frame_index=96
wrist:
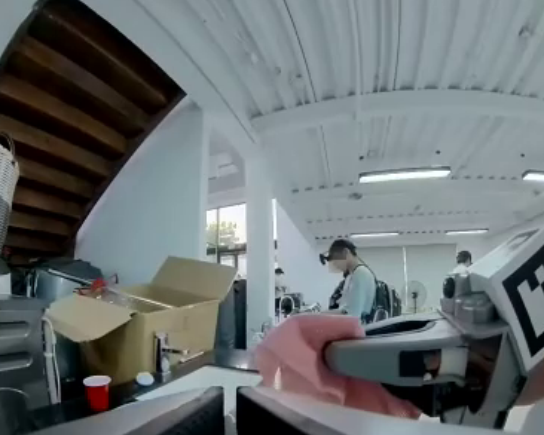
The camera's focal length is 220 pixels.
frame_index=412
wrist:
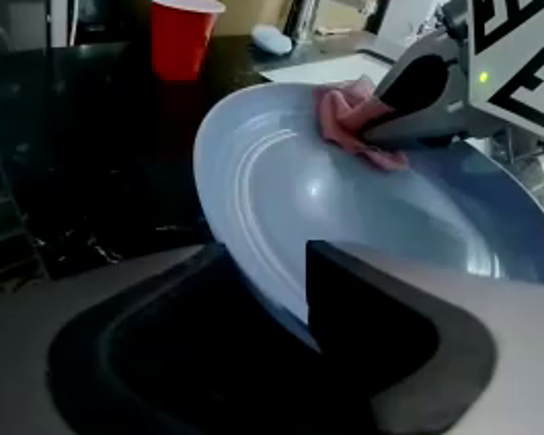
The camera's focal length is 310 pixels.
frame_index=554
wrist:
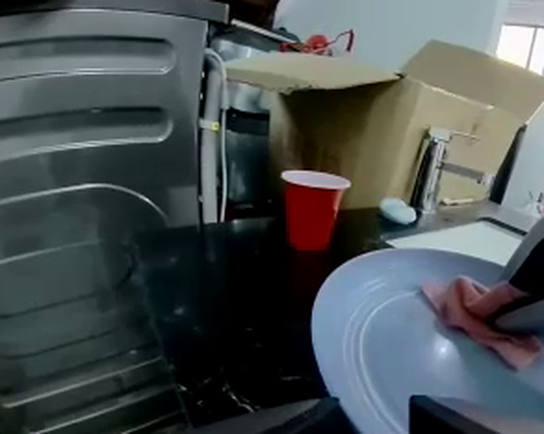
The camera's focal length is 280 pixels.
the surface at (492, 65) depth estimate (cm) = 77
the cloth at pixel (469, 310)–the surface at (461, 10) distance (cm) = 134
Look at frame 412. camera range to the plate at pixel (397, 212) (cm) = 23
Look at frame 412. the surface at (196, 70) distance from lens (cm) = 28
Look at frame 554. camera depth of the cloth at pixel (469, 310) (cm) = 17
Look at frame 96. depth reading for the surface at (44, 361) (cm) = 37
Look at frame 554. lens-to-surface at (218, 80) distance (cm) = 48
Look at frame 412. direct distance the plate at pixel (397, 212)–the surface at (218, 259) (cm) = 17
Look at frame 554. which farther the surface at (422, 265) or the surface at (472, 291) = surface at (422, 265)
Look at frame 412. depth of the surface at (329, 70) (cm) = 45
